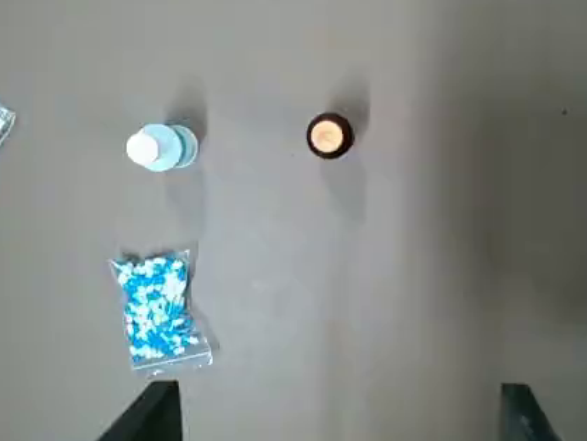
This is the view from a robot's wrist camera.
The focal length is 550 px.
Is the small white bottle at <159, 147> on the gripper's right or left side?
Looks like left.
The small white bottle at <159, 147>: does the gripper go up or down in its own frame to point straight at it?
Move up.
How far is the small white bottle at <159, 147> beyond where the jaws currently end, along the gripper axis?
Roughly 0.360m.
